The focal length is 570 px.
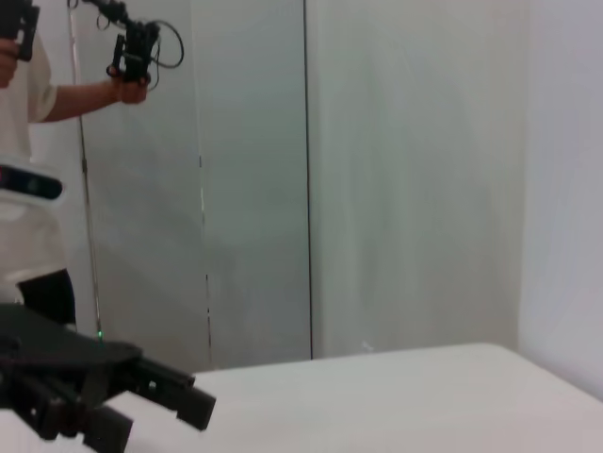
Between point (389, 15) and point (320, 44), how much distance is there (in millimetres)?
492

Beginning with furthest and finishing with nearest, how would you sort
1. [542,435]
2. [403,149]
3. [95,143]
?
[95,143]
[403,149]
[542,435]

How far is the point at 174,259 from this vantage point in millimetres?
1994

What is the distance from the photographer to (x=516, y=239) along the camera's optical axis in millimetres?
987

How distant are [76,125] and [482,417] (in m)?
1.684

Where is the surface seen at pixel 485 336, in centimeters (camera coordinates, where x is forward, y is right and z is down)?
(109.0, 33.8, 20.6)

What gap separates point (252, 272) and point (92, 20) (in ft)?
3.174

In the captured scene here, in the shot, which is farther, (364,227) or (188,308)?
(188,308)

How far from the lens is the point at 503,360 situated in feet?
2.272

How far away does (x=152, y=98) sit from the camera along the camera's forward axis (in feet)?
6.290

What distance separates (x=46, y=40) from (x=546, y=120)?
1617mm

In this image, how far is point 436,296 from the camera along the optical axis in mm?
1249

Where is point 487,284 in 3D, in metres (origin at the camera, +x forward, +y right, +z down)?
(1.074, 0.337, 0.106)

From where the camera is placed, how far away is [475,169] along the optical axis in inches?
42.96

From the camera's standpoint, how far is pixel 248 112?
198.9cm

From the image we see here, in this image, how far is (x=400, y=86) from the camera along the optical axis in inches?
53.20

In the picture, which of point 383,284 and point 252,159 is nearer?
point 383,284

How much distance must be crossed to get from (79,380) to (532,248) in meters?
0.525

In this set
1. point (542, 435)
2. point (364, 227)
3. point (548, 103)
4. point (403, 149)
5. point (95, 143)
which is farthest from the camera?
point (95, 143)

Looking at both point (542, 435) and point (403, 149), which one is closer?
point (542, 435)

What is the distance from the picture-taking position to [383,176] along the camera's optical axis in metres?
1.460

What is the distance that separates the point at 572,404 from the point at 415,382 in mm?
156

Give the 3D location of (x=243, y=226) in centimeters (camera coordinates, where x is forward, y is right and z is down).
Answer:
(202.9, -22.9, -0.7)
